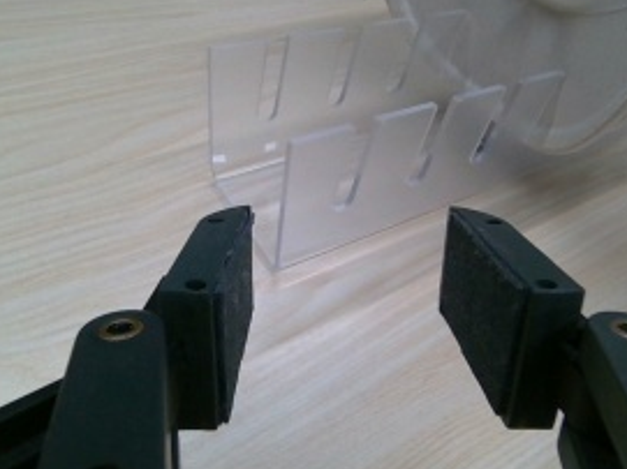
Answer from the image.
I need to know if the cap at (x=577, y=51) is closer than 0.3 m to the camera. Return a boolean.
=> true
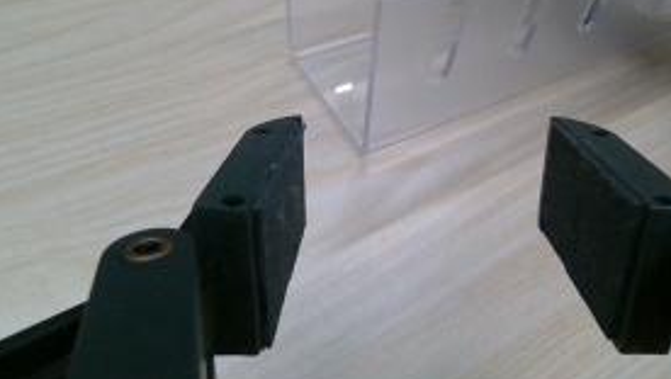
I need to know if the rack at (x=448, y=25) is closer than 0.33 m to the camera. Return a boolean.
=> true
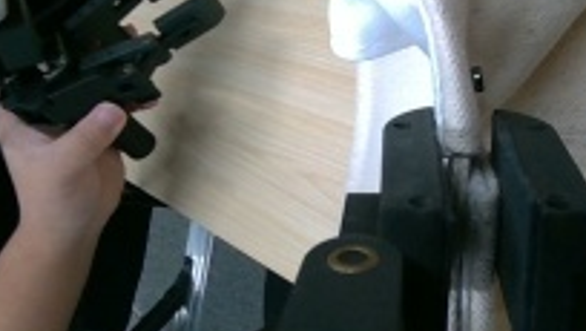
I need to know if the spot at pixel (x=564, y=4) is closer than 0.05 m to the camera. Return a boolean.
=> false
